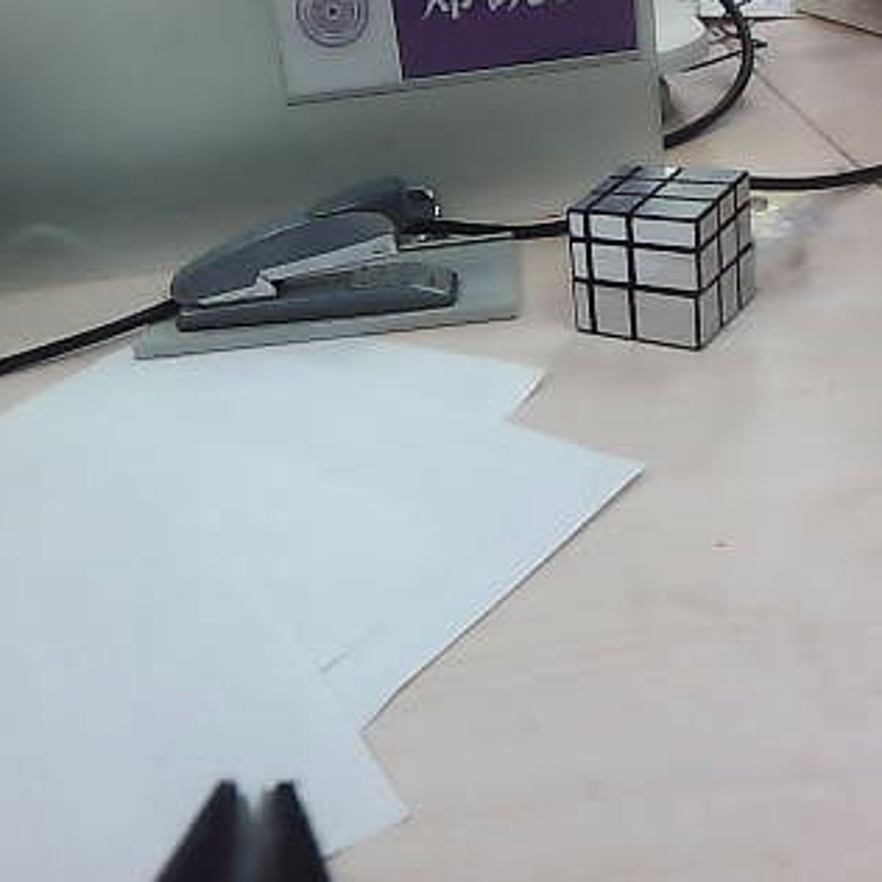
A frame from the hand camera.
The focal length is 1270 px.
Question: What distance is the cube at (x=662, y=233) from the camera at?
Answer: About 51.0 centimeters.

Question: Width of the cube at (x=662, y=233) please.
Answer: Roughly 7.6 centimeters.

